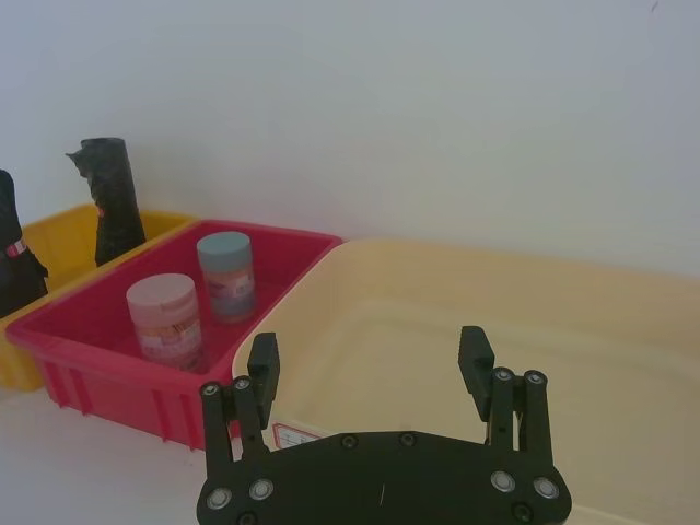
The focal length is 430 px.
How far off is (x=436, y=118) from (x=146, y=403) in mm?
308

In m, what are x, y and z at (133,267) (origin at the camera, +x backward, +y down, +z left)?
(-0.403, 0.004, 0.200)

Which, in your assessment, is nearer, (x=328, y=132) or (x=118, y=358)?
(x=118, y=358)

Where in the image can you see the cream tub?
(613, 329)

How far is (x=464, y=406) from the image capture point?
329 mm

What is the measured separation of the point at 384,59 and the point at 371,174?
0.104m

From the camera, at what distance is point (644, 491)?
0.270 metres

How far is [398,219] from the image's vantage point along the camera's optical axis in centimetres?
42.6

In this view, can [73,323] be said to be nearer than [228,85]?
Yes

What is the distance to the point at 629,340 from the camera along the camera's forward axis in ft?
1.226

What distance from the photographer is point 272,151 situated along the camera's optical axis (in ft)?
1.451

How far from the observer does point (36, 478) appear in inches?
11.08

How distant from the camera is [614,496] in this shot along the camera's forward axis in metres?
0.268

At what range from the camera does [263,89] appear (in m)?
0.411

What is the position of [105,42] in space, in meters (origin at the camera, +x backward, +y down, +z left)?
(-0.450, -0.233, 0.254)

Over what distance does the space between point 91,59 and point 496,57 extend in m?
0.426

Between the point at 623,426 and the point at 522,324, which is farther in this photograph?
the point at 522,324

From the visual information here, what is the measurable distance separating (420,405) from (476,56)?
26.8 cm
